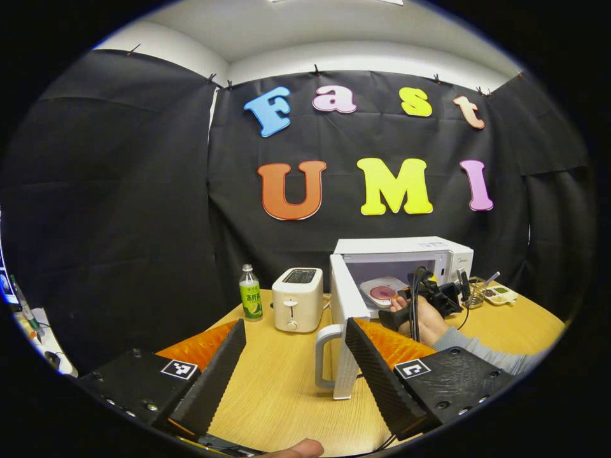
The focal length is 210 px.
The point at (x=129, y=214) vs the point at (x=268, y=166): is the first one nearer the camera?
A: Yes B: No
A
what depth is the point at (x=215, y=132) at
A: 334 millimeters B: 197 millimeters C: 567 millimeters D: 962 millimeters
D
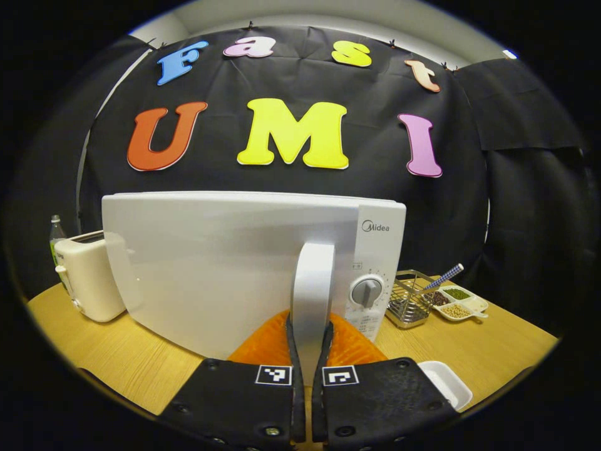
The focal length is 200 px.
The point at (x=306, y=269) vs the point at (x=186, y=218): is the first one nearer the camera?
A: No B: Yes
B
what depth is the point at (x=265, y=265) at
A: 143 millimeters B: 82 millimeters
A
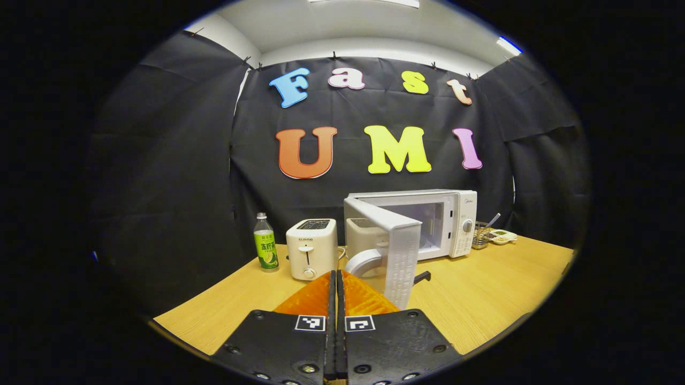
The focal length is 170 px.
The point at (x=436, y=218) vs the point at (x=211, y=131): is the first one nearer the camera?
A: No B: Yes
B
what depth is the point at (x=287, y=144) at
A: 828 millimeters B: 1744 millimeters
A
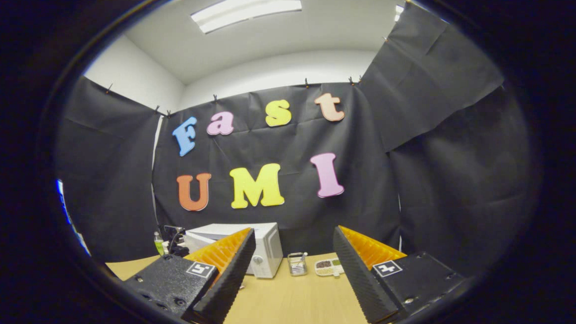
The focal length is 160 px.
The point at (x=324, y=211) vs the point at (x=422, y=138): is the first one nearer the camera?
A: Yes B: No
B
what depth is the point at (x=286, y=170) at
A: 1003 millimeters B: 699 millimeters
A
